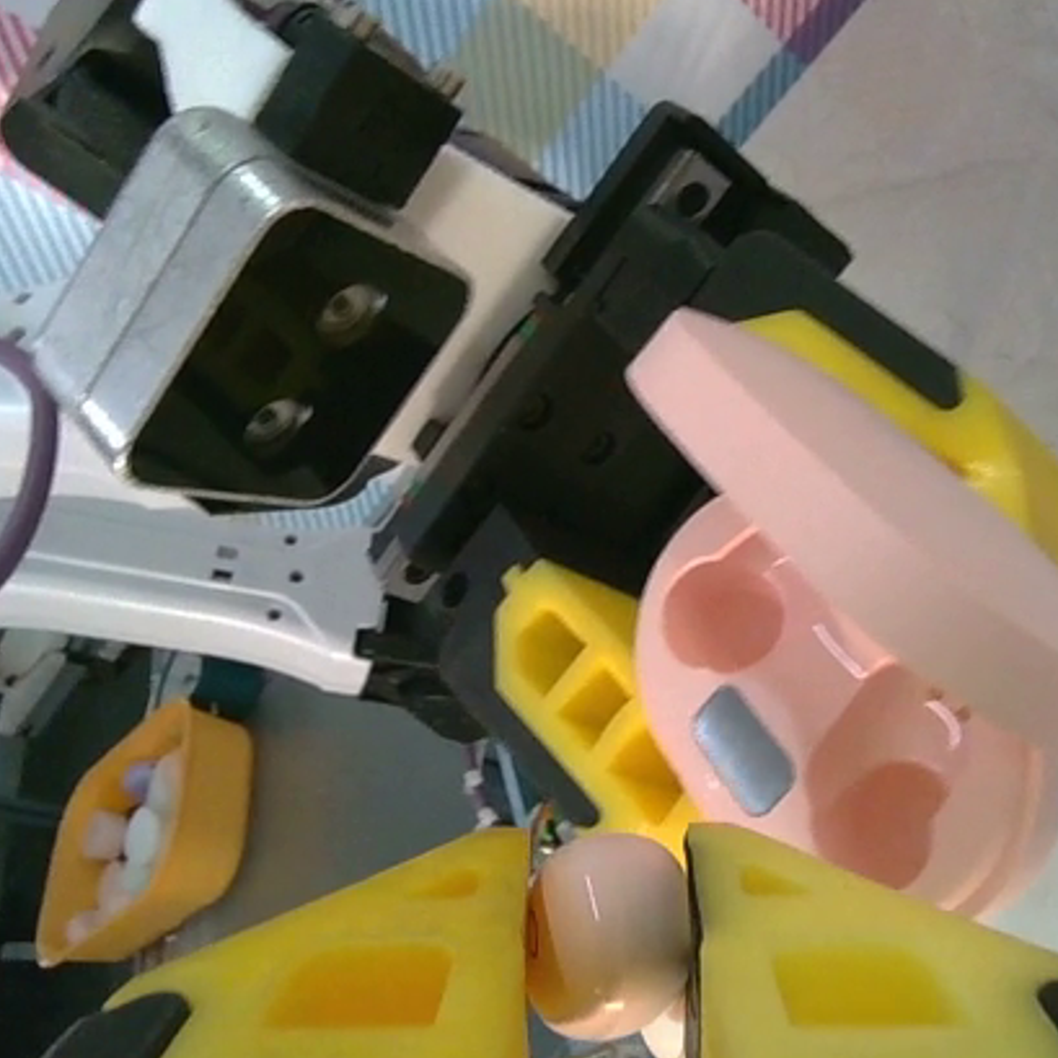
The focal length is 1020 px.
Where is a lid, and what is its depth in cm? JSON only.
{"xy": [901, 547], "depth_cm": 8.5}
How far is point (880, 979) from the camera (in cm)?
6.9
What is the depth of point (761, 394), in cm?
9.0
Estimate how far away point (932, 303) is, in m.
0.475
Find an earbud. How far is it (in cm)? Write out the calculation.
Position in the image: (609, 924)
Edge pixels: (609, 834), (609, 1038)
Span in the image = 1038 − 834 = 204 px
Real span ≈ 1.6 cm
Distance from the camera = focal length × real span ÷ span in the image = 1020 × 1.6 ÷ 204 = 8.0 cm
